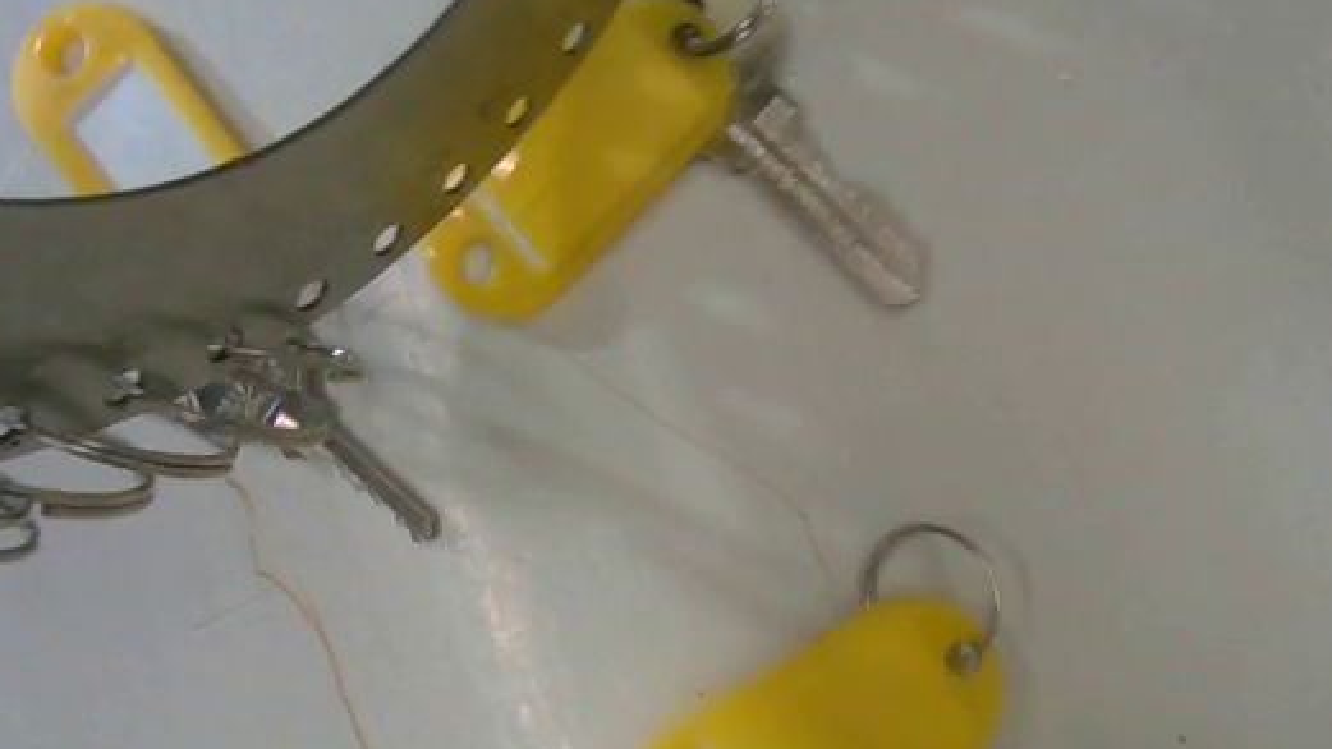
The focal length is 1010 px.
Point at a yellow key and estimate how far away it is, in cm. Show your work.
Position in the image: (640, 111)
Edge pixels: (470, 310), (685, 53)
Size in pixels = sqrt((685 - 470)^2 + (310 - 53)^2) = 335 px
Real size ≈ 4.3 cm
Depth = focal length * real size / size in pixels = 1010 * 4.3 / 335 = 13.0 cm
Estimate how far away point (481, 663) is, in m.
0.133
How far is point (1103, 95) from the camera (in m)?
0.124
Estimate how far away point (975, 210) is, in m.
0.126
